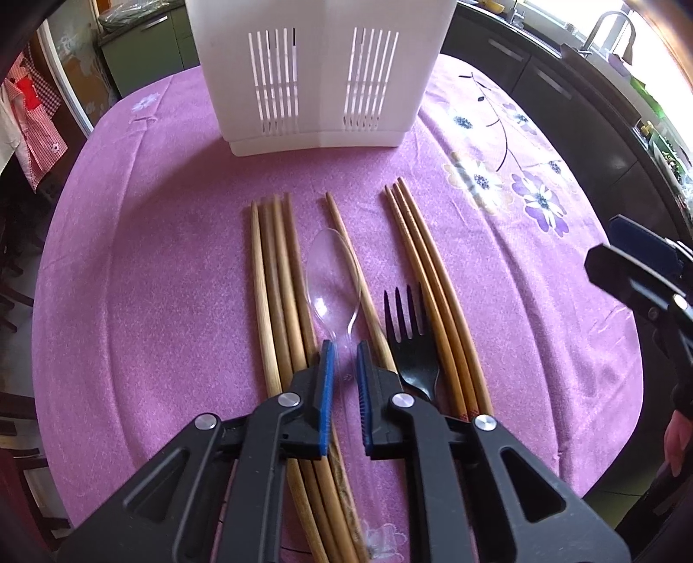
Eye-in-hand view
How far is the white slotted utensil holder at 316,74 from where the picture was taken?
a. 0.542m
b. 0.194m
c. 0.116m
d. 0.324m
c. 0.116m
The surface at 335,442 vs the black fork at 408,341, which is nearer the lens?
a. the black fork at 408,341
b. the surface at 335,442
b. the surface at 335,442
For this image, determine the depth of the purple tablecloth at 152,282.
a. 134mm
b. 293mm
a. 134mm
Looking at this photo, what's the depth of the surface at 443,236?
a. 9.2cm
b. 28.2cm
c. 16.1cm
c. 16.1cm
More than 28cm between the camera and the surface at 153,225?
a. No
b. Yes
a. No
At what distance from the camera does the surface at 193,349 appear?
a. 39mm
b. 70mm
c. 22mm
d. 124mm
d. 124mm
